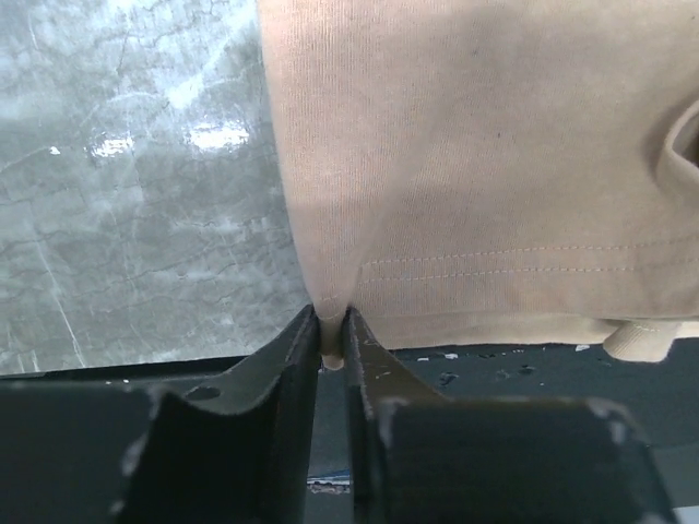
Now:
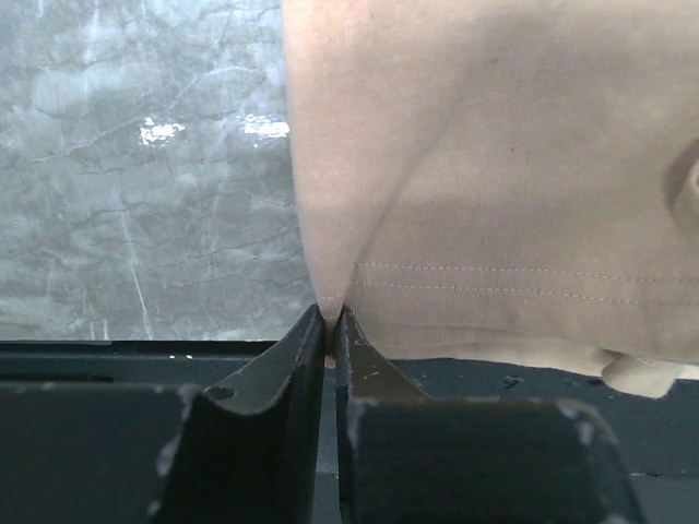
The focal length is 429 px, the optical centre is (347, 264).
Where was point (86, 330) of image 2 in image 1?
[14, 363]
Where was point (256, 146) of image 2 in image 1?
[168, 170]
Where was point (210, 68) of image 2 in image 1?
[111, 95]
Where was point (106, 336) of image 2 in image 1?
[37, 368]
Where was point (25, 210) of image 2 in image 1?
out of view
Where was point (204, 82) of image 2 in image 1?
[107, 109]
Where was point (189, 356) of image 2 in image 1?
[126, 380]
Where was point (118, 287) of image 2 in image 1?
[43, 318]
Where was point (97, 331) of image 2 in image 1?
[26, 363]
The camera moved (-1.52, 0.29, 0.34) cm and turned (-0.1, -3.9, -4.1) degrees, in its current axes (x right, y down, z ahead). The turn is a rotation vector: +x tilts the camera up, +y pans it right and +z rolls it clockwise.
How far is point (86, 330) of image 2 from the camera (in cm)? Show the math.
Match in image 1: (14, 363)
Lens distortion: small
Corrected for the turn = (14, 363) rotated by (0.1, 3.9, 4.1) degrees = (53, 336)
Parallax in x = 53 - 86 = -33 px
Pixels from centre = 53 - 347 = -294 px
Depth = (focal length * move right - pixels from centre * move ahead) / parallax = (429 * (-1.52) - (-294) * 0.34) / (-33) = (-652.08 - (-99.96)) / (-33) = -552.12 / (-33) = 16.7 cm
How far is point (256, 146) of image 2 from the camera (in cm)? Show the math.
Match in image 1: (168, 170)
Lens distortion: small
Corrected for the turn = (168, 170) rotated by (0.1, 3.9, 4.1) degrees = (208, 160)
Parallax in x = 208 - 256 = -48 px
Pixels from centre = 208 - 347 = -139 px
Depth = (focal length * move right - pixels from centre * move ahead) / parallax = (429 * (-1.52) - (-139) * 0.34) / (-48) = (-652.08 - (-47.26)) / (-48) = -604.82 / (-48) = 12.6 cm
